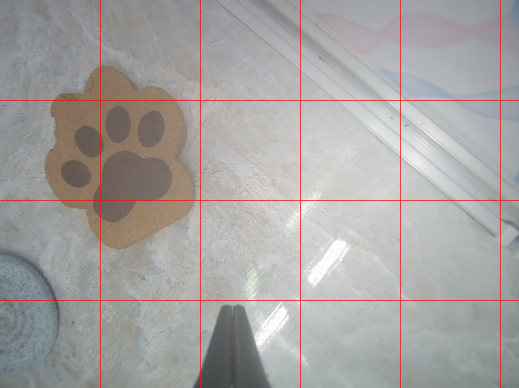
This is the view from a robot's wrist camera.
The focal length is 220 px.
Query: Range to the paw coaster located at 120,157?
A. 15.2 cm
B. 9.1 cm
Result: A.
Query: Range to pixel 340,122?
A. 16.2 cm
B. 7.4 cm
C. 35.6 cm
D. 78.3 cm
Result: A.
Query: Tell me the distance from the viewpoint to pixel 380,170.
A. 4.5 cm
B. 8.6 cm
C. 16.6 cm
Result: C.
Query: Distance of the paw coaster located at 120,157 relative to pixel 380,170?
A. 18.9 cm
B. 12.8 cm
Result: A.
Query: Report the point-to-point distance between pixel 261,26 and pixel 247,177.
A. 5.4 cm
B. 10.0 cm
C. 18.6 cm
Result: B.
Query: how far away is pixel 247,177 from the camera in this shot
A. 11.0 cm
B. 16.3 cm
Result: B.
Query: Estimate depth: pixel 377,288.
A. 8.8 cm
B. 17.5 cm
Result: B.
